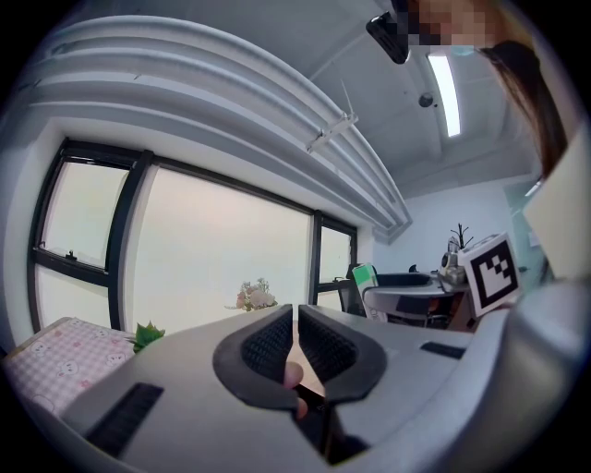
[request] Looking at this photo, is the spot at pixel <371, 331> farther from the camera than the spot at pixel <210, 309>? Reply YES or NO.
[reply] NO.
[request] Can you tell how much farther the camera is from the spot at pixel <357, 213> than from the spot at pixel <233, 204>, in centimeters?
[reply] 62.3 cm.
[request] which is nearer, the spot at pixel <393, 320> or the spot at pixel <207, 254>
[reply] The spot at pixel <393, 320>.
